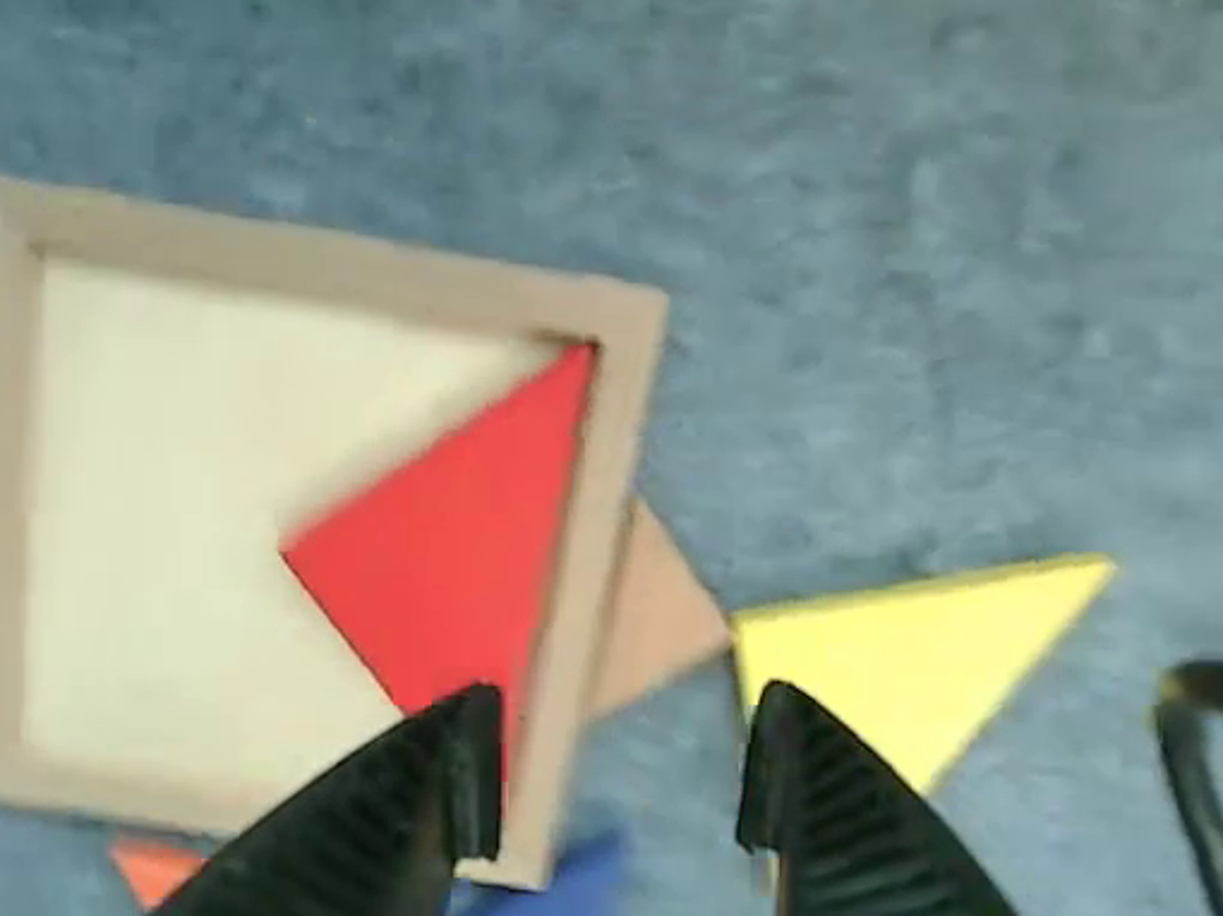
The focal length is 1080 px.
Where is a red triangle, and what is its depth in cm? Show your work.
Pixel: (454, 562)
Opposite edges: (325, 514), (554, 565)
Size in the image = sqrt((554 - 325)^2 + (565 - 514)^2) = 235 px
True size ≈ 4.3 cm
Distance from the camera = focal length * true size / size in the image = 1080 * 4.3 / 235 = 19.8 cm
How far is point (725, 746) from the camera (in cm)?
21.6
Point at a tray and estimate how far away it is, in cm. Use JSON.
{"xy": [296, 252], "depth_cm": 18.4}
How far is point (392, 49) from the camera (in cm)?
18.3
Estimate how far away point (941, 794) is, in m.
0.217
